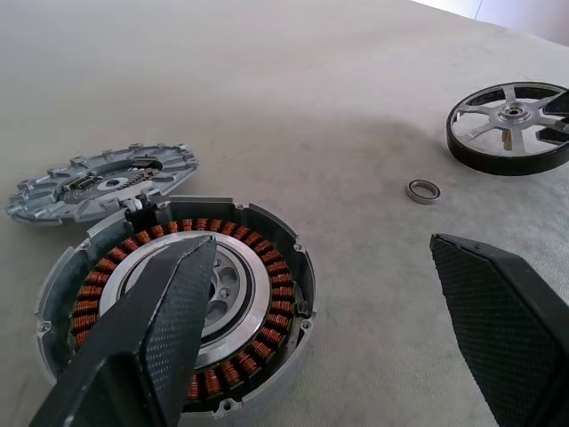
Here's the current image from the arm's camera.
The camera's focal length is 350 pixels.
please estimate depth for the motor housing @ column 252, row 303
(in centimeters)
11.8 centimeters
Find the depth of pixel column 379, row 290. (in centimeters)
15.3 centimeters
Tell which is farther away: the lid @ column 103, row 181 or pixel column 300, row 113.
pixel column 300, row 113
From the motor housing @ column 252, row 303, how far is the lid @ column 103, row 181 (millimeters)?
108 millimeters
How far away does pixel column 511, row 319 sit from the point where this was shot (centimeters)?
6.6 centimeters
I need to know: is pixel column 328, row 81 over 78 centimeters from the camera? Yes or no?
no
